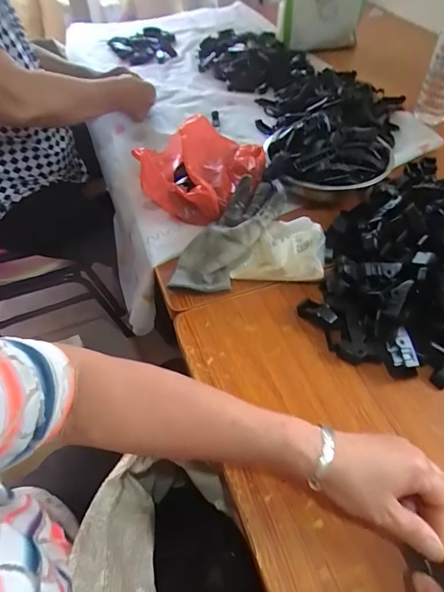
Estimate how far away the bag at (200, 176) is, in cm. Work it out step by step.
Opposite edges: (154, 204), (259, 145)
Actual size ≈ 20.5 cm
Size in pixels = √((259 − 154)² + (204 − 145)²) = 120 px
Focal length ≈ 390 px
Depth = focal length × actual size / size in pixels = 390 × 20.5 / 120 = 66.6 cm
